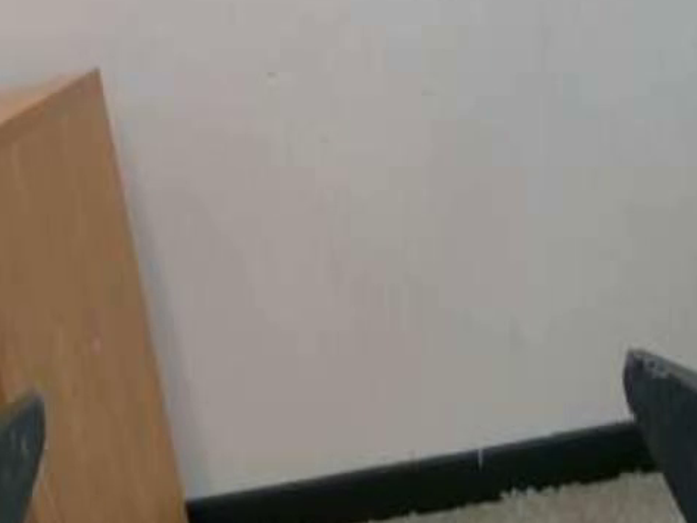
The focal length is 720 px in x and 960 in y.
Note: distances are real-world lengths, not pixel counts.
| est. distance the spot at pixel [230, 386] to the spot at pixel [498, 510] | 13.8 inches |
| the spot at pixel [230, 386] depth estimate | 33.9 inches |
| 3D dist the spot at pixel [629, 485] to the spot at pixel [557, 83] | 15.0 inches |
